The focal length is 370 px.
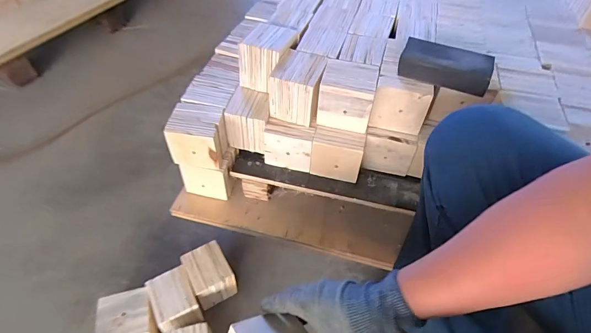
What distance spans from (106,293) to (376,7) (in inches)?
33.50

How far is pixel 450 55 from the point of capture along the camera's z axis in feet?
2.019

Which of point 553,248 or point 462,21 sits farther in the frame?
point 462,21

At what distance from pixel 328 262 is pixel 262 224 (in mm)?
206

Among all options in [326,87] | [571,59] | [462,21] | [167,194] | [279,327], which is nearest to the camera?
[279,327]

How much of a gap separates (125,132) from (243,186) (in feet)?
1.680

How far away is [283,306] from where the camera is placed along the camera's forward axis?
0.462 meters

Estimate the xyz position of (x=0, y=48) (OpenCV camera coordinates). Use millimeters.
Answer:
(-881, -353, 1098)

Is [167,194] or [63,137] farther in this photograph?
[63,137]

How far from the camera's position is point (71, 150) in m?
1.037

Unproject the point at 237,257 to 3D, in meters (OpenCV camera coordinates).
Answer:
(-0.131, 0.208, 0.838)

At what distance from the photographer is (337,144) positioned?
2.150 feet

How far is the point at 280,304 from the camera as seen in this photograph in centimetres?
46.4

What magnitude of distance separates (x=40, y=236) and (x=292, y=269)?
64.6 cm

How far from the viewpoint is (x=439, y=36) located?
28.32 inches

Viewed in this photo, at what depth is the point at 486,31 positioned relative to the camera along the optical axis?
736 mm

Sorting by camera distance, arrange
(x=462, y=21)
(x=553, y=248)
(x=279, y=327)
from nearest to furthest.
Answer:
1. (x=553, y=248)
2. (x=279, y=327)
3. (x=462, y=21)

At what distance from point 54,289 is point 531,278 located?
0.891m

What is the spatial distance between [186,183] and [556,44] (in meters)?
0.768

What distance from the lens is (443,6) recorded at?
79.9 cm

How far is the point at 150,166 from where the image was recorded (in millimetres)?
1005

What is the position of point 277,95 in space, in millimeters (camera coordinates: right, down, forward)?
(-32, -125, 647)
